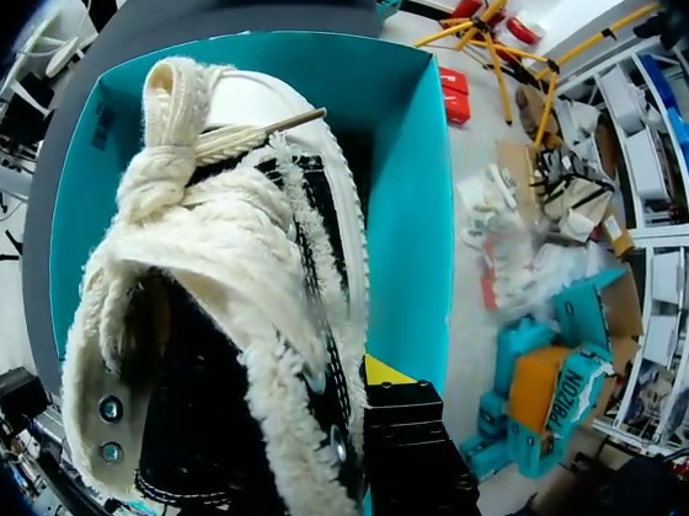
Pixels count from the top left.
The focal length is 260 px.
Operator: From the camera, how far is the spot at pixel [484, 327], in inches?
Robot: 44.3
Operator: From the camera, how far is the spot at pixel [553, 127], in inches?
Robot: 48.0
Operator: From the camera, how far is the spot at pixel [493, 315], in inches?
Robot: 44.7
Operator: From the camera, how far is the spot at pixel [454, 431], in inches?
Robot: 43.0
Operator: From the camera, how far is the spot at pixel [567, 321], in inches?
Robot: 35.4
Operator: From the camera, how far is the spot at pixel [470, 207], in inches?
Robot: 45.2
